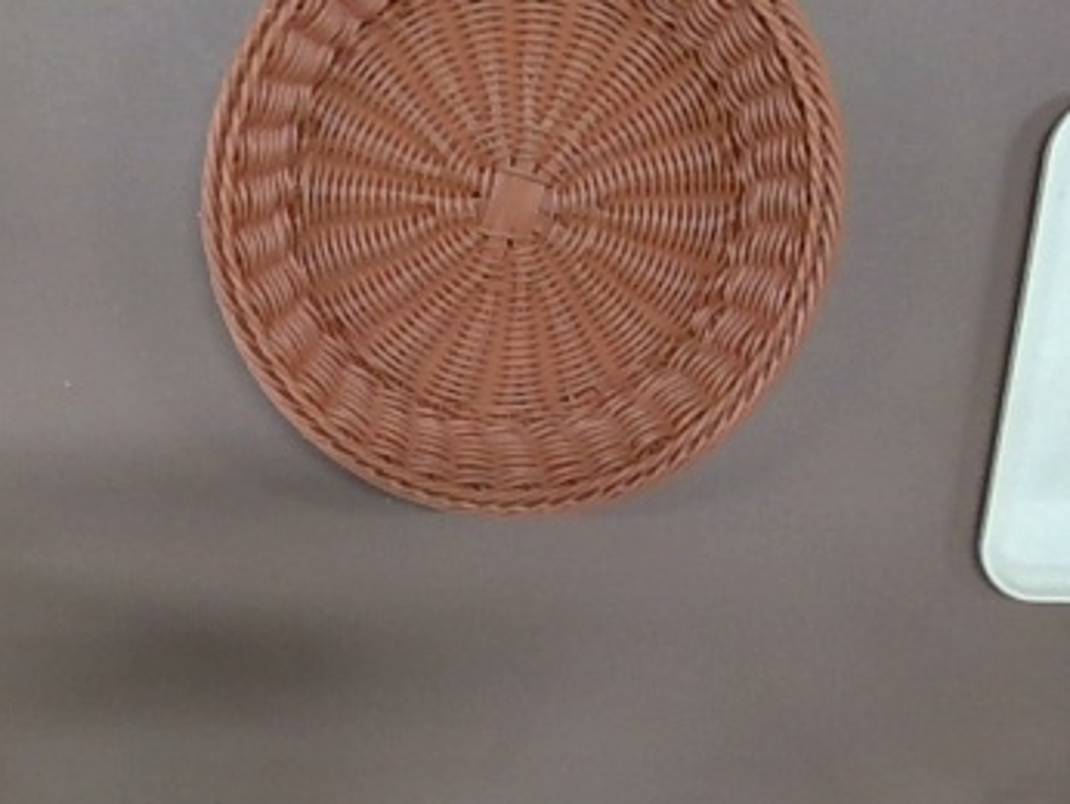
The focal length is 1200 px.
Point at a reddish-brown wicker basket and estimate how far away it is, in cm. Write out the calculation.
Position in the image: (524, 162)
Edges: (205, 183), (839, 183)
Span in the image = 839 - 205 = 634 px
Actual span ≈ 28.8 cm
Depth = focal length * actual span / span in the image = 1200 * 28.8 / 634 = 54.5 cm
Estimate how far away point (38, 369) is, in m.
0.629
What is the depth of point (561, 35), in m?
0.568
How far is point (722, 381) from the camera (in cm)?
58.4
